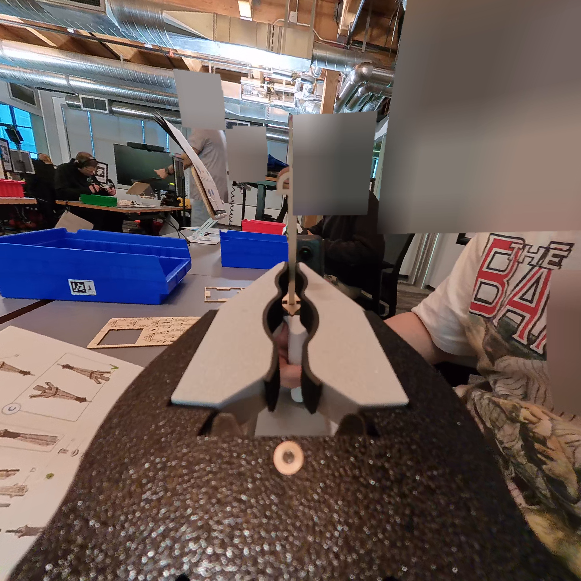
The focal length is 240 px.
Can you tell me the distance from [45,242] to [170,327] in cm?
39.2

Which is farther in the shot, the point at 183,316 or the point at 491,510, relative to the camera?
the point at 183,316

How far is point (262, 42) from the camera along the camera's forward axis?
2.841 m

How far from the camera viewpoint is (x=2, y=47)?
425.4 centimetres

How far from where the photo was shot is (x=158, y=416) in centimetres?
6.1

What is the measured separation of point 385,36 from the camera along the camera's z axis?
3.196m

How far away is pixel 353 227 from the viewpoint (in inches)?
43.81

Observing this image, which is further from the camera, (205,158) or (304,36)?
(304,36)

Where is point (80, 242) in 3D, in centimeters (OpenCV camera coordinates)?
(-51.1, -11.7, 59.3)

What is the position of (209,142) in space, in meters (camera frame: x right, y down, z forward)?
(-0.622, -1.138, 1.880)

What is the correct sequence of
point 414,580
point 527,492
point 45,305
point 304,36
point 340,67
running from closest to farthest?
point 414,580
point 527,492
point 45,305
point 304,36
point 340,67

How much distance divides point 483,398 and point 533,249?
0.567 feet

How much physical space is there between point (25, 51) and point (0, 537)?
7.555 m

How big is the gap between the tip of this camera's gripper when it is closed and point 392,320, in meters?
0.359

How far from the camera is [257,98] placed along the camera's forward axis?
15.890 feet

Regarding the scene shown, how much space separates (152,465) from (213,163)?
2.212 metres

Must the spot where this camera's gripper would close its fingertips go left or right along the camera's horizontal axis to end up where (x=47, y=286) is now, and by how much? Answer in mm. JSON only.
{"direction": "left", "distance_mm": 437}

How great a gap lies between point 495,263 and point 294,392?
288mm

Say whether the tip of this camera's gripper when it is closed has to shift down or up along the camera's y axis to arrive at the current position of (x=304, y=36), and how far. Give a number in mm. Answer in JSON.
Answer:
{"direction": "up", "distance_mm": 2965}

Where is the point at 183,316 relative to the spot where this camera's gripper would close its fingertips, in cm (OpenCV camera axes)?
(-19.9, 6.2, 30.3)

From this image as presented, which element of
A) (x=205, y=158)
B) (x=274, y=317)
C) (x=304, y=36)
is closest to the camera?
(x=274, y=317)

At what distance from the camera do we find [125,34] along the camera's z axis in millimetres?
2854

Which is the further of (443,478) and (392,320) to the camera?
(392,320)

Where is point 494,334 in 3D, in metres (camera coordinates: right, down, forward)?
(0.240, 0.052, 0.287)

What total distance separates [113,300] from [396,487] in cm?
55.4

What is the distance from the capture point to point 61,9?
2549 millimetres

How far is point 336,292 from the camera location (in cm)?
10.8
